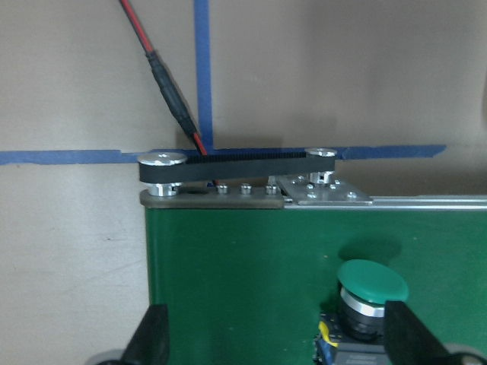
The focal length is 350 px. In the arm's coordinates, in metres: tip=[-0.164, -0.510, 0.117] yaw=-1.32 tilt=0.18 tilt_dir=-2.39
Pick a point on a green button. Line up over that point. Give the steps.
Green button: at (367, 279)
Where the gripper would land: (257, 253)
Gap right in the image ≈ 0.062 m
Gap up in the image ≈ -0.011 m
Image right, in the arm's axes = (cos(yaw), sin(yaw)) = (cos(-1.32), sin(-1.32)) = (0.248, -0.969)
Image up, in the arm's axes = (-sin(yaw), cos(yaw)) = (0.969, 0.248)
Move = gap right * image right + gap up * image up = 0.062 * (0.248, -0.969) + (-0.011) * (0.969, 0.248) = (0.005, -0.063) m
Target = tip + move = (-0.164, -0.510) + (0.005, -0.063) = (-0.159, -0.573) m
Distance to move = sqrt(0.005^2 + (-0.063)^2) = 0.063 m
Lined up before the move (within 0.02 m)? 0.063 >= 0.02, so no
